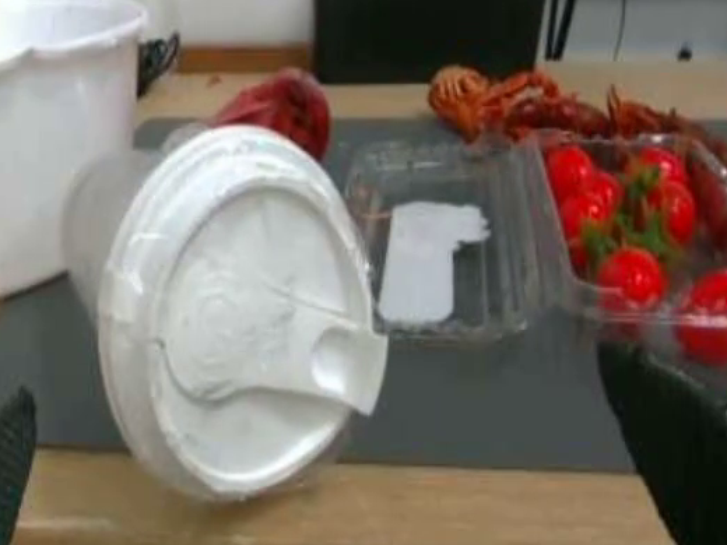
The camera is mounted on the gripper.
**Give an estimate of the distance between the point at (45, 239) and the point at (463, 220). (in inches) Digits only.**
8.9

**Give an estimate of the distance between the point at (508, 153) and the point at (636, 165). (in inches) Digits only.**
3.2

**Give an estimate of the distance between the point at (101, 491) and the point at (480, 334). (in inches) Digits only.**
6.2

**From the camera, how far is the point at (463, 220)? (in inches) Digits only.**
15.8

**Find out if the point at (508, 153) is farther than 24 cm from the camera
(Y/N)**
Y

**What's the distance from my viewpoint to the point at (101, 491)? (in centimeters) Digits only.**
22.1

